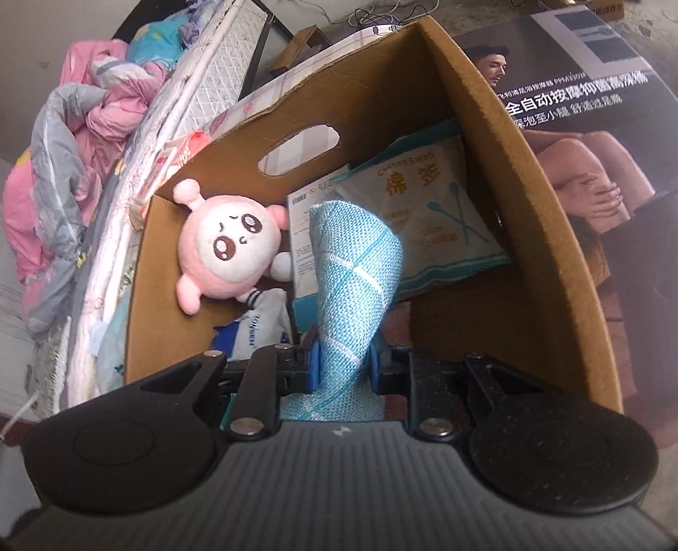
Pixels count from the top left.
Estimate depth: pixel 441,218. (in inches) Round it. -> 8
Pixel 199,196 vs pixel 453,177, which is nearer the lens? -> pixel 453,177
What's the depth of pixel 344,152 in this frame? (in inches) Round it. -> 10
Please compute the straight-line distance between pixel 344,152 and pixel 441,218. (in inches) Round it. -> 4
